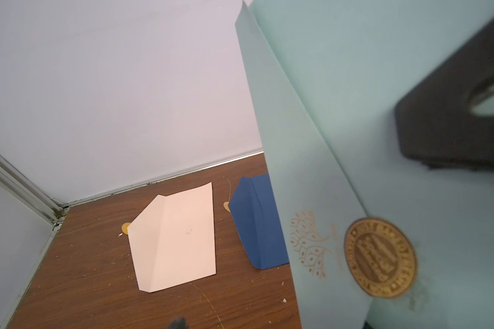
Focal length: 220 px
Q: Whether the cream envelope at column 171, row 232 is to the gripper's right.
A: No.
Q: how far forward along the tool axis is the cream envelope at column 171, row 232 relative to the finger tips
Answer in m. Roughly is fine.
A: 0.30 m along the approach axis.
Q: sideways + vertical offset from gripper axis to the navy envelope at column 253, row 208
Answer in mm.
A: To line the gripper up with the navy envelope at column 253, row 208 in its own frame, it should move 24 mm left and 128 mm down.
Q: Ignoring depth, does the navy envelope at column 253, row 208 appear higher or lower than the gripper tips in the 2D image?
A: The navy envelope at column 253, row 208 is higher in the 2D image.
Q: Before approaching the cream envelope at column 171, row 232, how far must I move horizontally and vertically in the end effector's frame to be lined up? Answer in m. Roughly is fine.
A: The gripper should go 0.18 m left and 0.17 m down.
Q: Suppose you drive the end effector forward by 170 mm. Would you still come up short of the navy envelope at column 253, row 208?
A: Yes.
